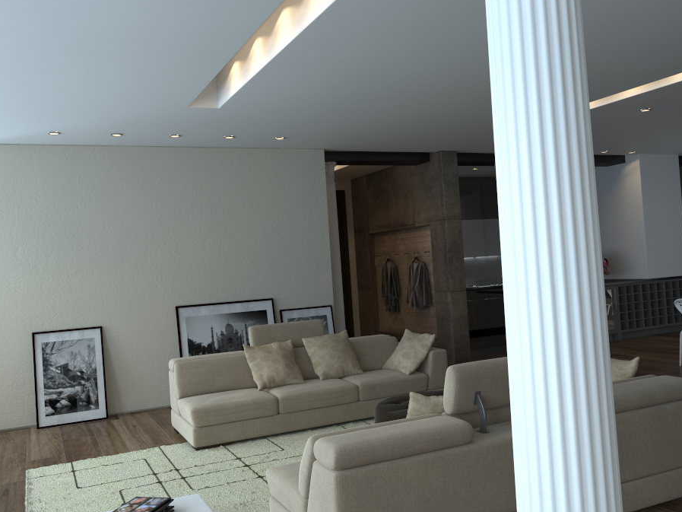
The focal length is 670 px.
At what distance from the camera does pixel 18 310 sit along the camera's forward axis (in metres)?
7.13

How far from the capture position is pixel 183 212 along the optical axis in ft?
25.9

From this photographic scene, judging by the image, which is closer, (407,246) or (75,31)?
(75,31)

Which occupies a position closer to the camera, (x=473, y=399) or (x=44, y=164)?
(x=473, y=399)

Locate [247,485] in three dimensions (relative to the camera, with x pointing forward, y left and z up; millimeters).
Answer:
(4685, 645, -1585)

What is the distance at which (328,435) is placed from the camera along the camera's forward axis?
3282mm

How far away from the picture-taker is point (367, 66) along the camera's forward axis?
5128mm

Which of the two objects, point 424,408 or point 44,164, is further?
point 44,164

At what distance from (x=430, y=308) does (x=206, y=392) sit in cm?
465

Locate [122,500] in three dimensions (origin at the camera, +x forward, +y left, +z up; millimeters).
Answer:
(4533, 1461, -1633)

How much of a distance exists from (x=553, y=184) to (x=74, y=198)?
23.4 ft

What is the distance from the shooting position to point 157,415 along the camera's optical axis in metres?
7.34

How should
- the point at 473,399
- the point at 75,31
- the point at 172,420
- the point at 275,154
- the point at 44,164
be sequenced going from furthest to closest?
the point at 275,154
the point at 44,164
the point at 172,420
the point at 75,31
the point at 473,399

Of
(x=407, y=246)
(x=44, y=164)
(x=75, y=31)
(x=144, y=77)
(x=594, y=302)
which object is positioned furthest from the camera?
(x=407, y=246)

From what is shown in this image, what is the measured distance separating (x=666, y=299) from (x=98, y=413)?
917 centimetres

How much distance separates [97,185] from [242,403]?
323 centimetres

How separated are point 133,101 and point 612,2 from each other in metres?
3.81

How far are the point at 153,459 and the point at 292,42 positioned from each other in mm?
3462

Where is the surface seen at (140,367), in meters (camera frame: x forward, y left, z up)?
(7.63, 2.26, -1.25)

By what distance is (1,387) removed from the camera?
23.1 feet

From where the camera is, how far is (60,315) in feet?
24.0

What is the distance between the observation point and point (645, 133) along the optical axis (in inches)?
356

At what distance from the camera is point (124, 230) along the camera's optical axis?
7608 mm
